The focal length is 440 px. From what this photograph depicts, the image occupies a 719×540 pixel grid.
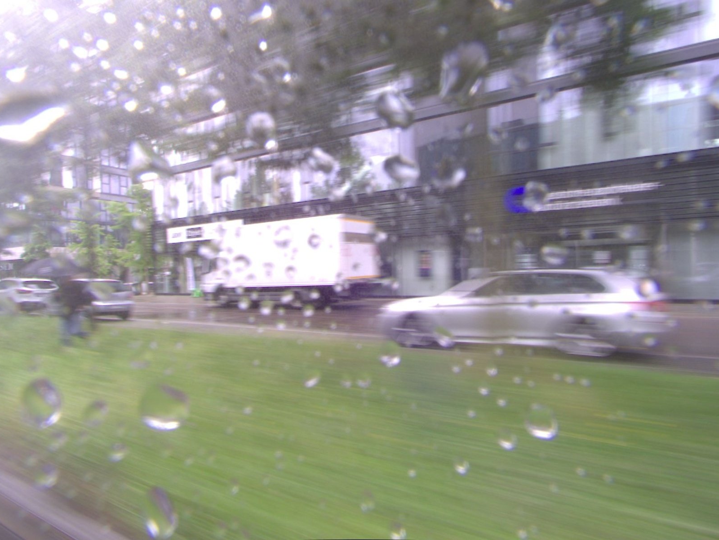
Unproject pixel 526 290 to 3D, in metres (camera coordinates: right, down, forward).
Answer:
(2.85, 0.35, 7.51)

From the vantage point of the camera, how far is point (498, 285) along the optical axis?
18.4 feet

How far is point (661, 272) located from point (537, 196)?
551 cm

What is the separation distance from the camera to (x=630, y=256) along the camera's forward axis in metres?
16.1

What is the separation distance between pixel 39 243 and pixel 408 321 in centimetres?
4545

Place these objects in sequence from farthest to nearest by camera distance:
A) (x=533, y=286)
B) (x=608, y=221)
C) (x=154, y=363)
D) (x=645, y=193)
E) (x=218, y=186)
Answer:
1. (x=218, y=186)
2. (x=608, y=221)
3. (x=645, y=193)
4. (x=533, y=286)
5. (x=154, y=363)

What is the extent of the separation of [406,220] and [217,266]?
8823mm

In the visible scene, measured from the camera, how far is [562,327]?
7051 mm

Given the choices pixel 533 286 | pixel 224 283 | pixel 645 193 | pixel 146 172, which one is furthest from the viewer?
pixel 224 283

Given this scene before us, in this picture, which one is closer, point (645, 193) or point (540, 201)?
point (645, 193)

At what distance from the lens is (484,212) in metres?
5.62

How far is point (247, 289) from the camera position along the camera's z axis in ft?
64.6

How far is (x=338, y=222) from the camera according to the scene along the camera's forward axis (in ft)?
53.1

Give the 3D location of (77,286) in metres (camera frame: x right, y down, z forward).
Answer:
(-5.45, 0.31, 8.51)

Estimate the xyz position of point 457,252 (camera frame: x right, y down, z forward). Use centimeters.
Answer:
(438, -74, 1984)

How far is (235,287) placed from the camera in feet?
64.3

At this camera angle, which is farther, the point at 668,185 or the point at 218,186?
the point at 218,186

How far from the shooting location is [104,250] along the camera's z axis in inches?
1808

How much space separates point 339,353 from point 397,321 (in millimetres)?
2491

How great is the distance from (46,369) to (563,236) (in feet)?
55.6

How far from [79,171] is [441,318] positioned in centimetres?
1003

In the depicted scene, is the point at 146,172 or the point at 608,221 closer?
the point at 146,172

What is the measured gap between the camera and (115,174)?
10.9 metres
